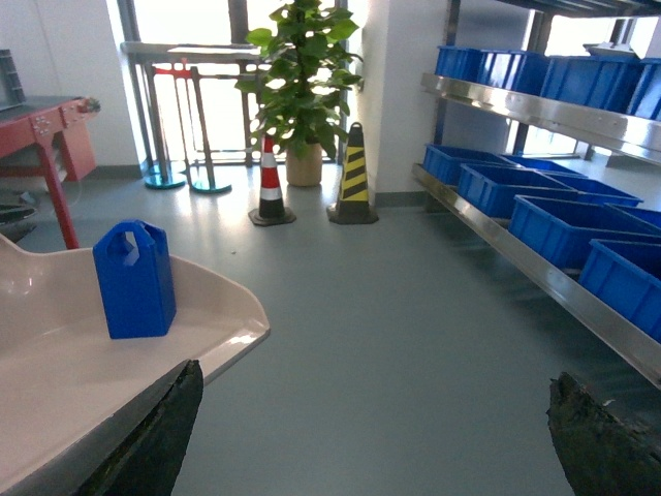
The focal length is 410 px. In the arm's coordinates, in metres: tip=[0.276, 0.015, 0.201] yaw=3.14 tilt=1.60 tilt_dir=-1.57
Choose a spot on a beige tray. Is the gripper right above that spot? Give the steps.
Beige tray: at (61, 383)
Where the gripper would land: below the image
Error right in the image ≈ -0.204 m
Error up in the image ≈ 0.128 m
Image right, in the arm's axes = (cos(yaw), sin(yaw)) = (cos(3.14), sin(3.14)) = (-1.000, 0.002)
Image up, in the arm's axes = (-sin(yaw), cos(yaw)) = (-0.002, -1.000)
Move = error right × image right + error up × image up = -0.204 × (-1.000, 0.002) + 0.128 × (-0.002, -1.000) = (0.204, -0.128) m
Goal = tip + move = (0.276, 0.015) + (0.204, -0.128) = (0.480, -0.113) m
Distance to move = √(0.204² + (-0.128)²) = 0.241 m
Lined up (within 0.02 m)? 0.241 ≥ 0.02, so no
